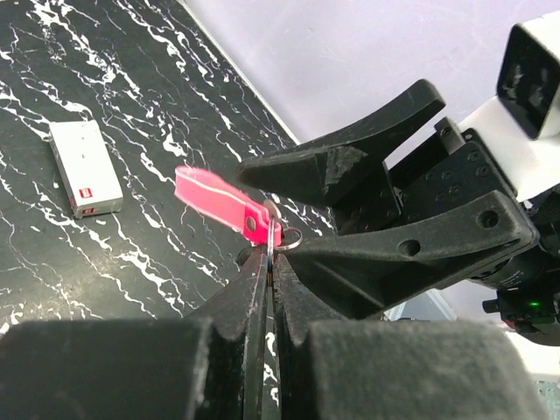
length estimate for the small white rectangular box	119 mm
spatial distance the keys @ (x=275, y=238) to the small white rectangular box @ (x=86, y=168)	339 mm
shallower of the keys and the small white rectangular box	the keys
